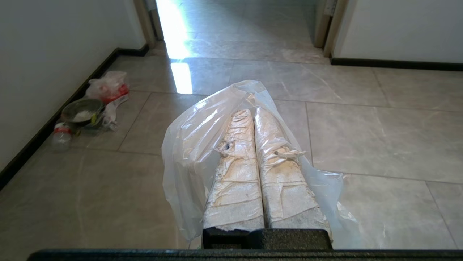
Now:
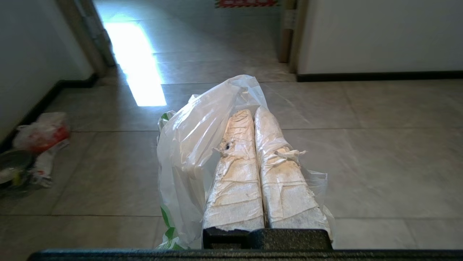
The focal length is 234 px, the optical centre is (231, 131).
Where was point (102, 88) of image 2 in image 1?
[153, 58]
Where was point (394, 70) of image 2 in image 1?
[426, 60]
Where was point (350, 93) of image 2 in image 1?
[381, 78]
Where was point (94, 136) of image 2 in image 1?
[149, 95]
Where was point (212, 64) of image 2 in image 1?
[252, 45]
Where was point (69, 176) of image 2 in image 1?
[131, 124]
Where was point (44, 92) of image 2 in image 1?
[105, 56]
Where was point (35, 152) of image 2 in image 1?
[105, 101]
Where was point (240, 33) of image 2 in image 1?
[277, 20]
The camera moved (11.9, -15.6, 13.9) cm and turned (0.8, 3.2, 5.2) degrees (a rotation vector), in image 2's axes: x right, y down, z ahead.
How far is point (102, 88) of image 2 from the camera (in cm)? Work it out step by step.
Match in image 1: (153, 58)
Lens distortion: small
With the camera's turn undone = (153, 58) rotated by (-0.8, -3.2, -5.2) degrees = (132, 68)
Disparity in x = 132 - 102 = 30 px
Pixels from centre = 132 - 231 = -99 px
Depth = (focal length · move right - pixels from centre · move ahead) / disparity = (234 · 11.9 - (-99) · 13.9) / 30 = (2784.6 - (-1376.1)) / 30 = 4160.7 / 30 = 138.7 cm
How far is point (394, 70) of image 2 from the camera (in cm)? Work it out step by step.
Match in image 1: (426, 60)
Lens distortion: small
With the camera's turn undone = (426, 60) rotated by (-0.8, -3.2, -5.2) degrees = (397, 50)
Disparity in y = 50 - 70 = -20 px
Pixels from centre = 50 - 131 = -81 px
Depth = (focal length · move down - pixels from centre · move ahead) / disparity = (234 · (-15.6) - (-81) · 13.9) / (-20) = (-3650.4 - (-1125.9)) / (-20) = -2524.5 / (-20) = 126.2 cm
